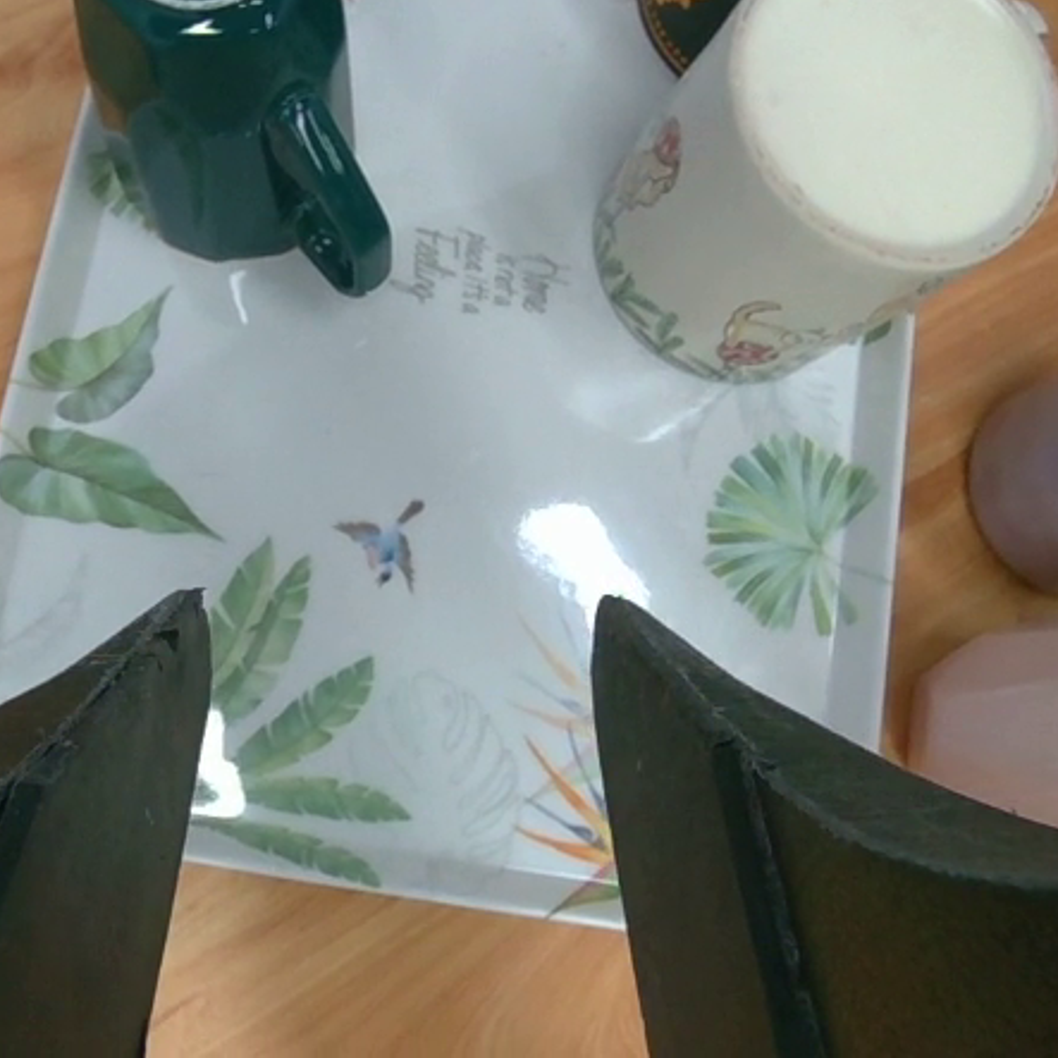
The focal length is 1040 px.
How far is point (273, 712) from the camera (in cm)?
34.0
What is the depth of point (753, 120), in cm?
27.6
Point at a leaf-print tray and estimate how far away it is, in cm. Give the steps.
Position in the image: (414, 462)
Edges: (23, 326), (899, 465)
Size in the image = √((899 − 23)² + (465 − 326)²) = 887 px
True size ≈ 30.8 cm
Depth = focal length × true size / size in the image = 1040 × 30.8 / 887 = 36.1 cm
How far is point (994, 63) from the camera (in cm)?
28.7
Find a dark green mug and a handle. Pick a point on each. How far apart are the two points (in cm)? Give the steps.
Dark green mug: pixel (208, 17), depth ≈ 25.9 cm
Handle: pixel (342, 228), depth ≈ 30.9 cm
Gap across the image ≈ 5.1 cm
Depth gap = 30.9 − 25.9 = 5.0 cm
Distance = √(gap across the image² + depth gap²) = √(5.1² + 5.0²) = 7.1 cm
